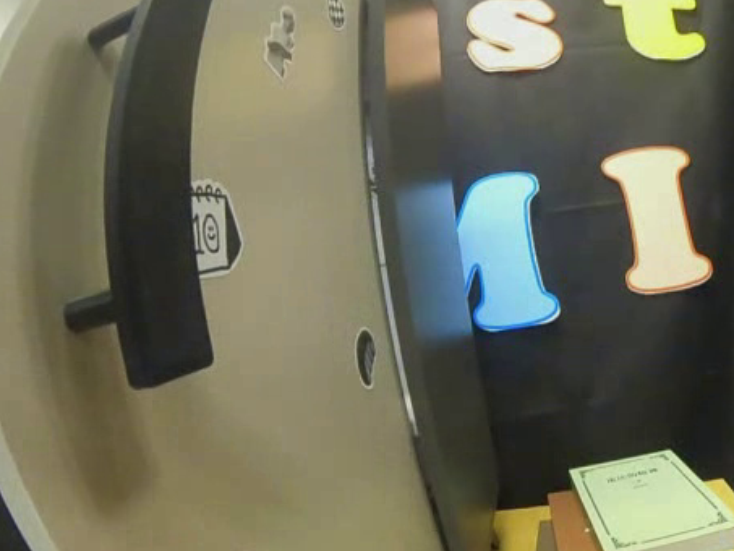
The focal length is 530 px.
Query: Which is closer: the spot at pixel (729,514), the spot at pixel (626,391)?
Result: spot at pixel (729,514)
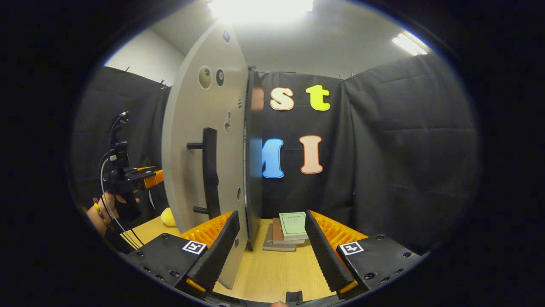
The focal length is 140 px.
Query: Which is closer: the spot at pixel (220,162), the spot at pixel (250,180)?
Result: spot at pixel (220,162)
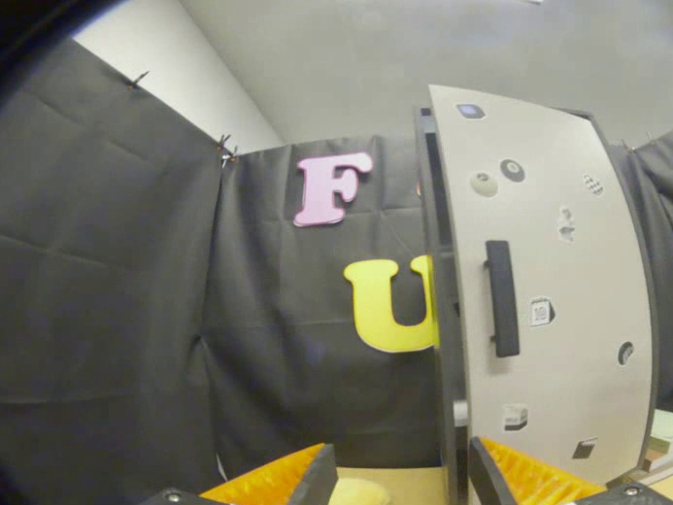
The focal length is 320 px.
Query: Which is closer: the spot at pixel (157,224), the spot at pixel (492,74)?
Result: spot at pixel (157,224)
